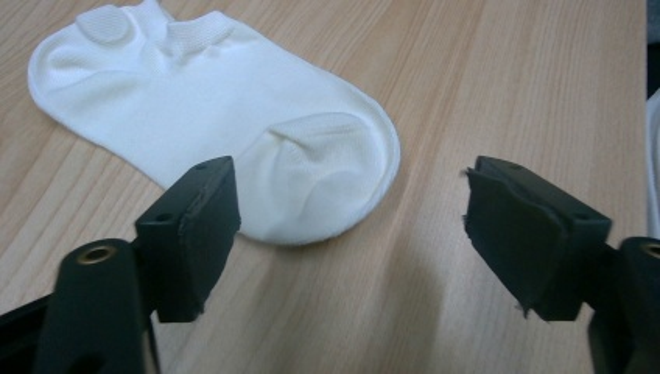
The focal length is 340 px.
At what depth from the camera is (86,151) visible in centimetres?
13.9

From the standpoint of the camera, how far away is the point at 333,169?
5.40 inches

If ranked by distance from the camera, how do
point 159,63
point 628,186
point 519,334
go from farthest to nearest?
1. point 159,63
2. point 628,186
3. point 519,334

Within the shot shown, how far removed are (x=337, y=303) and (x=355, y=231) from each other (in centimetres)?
2.6

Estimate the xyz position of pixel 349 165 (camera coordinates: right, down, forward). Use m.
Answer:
(0.008, -0.009, 0.138)

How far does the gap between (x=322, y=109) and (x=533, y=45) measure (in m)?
0.115

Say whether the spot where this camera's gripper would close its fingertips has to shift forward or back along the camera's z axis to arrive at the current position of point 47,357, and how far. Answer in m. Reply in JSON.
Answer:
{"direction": "back", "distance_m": 0.066}

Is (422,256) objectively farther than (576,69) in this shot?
No

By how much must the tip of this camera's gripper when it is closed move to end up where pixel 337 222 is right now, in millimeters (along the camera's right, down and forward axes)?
(-7, 11, 15)

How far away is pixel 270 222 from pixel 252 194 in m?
0.014

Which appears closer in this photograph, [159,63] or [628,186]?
[628,186]

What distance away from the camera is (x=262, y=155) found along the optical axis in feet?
0.457

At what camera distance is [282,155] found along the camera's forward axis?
140 mm

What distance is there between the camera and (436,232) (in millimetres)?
126

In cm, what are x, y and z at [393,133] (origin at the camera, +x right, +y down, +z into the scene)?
(2.7, -2.3, 14.6)

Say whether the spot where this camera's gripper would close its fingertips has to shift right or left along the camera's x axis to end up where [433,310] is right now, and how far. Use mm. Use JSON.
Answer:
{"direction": "right", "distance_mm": 25}

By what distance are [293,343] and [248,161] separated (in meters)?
0.071

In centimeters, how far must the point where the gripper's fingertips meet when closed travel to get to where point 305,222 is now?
2.7

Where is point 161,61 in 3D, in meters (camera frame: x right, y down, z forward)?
(-0.081, -0.060, 0.161)

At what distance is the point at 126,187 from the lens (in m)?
0.132

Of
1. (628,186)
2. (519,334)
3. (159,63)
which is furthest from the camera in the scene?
(159,63)

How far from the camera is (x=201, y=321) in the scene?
111 millimetres

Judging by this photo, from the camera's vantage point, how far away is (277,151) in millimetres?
140

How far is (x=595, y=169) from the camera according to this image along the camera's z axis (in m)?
0.140

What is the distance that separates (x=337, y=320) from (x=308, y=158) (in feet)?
0.207

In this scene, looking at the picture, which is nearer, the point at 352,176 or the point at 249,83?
the point at 352,176

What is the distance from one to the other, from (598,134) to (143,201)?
0.632ft
